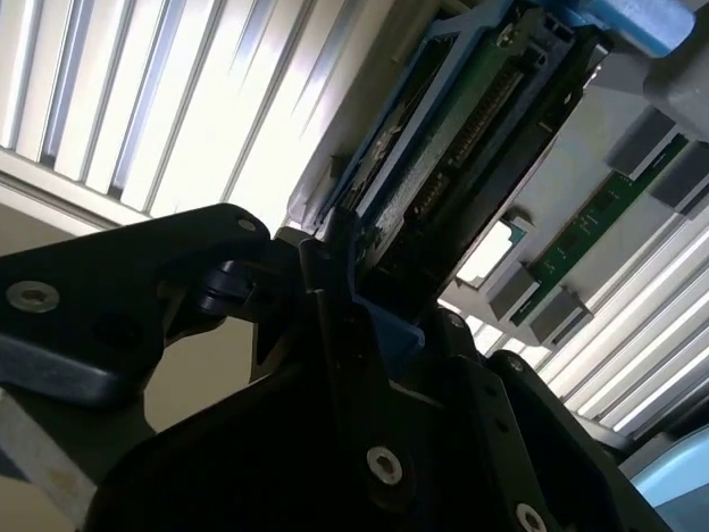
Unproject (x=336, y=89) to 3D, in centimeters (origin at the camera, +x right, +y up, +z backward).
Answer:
(-1.0, 9.5, -24.3)

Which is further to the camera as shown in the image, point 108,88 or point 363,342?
point 108,88

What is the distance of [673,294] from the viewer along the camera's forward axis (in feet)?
1.007

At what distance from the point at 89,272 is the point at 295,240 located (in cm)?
5.7

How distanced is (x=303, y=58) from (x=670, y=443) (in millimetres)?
376

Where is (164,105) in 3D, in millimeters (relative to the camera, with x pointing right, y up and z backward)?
(-106, 90, -248)

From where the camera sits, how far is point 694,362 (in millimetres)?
336

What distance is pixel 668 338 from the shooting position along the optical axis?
325 mm

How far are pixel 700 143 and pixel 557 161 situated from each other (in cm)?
7.5

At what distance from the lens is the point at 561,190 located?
265 mm

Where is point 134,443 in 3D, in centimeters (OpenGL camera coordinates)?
(-3.1, -2.5, -6.3)

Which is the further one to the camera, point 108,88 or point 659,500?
point 659,500

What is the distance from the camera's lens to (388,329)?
0.116 meters

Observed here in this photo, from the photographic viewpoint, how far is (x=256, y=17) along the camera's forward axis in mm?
227

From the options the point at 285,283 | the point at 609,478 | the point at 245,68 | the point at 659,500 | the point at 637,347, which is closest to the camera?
the point at 609,478

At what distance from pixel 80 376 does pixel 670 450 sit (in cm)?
40.7

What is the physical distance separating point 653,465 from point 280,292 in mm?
369

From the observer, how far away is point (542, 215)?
0.895 ft

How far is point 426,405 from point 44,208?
288 mm

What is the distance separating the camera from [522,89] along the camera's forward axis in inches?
4.25

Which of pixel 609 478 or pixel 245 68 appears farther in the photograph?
pixel 245 68

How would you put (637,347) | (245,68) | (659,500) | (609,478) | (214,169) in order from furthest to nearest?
(659,500)
(637,347)
(214,169)
(245,68)
(609,478)

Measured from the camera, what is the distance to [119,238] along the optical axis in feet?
0.286
